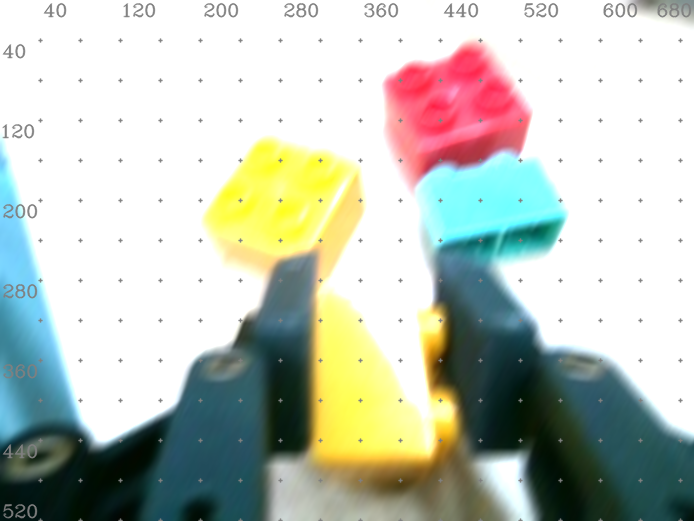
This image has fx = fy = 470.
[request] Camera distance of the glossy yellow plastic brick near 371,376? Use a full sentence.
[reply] The distance between the lens and the glossy yellow plastic brick near 371,376 is 7.6 cm.
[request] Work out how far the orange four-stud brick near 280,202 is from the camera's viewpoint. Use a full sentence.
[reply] In this image, the depth of the orange four-stud brick near 280,202 is roughly 11.4 cm.
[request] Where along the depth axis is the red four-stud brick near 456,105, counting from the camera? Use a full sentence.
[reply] The distance from the camera to the red four-stud brick near 456,105 is 12.7 cm.
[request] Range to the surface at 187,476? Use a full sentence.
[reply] The picture puts the surface at 187,476 at a depth of 4.9 cm.
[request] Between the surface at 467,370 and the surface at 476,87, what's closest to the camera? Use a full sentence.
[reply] Of the surface at 467,370 and the surface at 476,87, the shallower in depth is the surface at 467,370.
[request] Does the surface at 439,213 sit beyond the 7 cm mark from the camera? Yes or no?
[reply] yes
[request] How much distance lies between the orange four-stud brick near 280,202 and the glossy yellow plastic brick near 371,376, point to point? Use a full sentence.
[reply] The segment joining the orange four-stud brick near 280,202 and the glossy yellow plastic brick near 371,376 has a length of 5.3 cm.
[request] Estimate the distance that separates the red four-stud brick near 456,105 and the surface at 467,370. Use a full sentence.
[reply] From the red four-stud brick near 456,105 to the surface at 467,370 it is 8.0 cm.
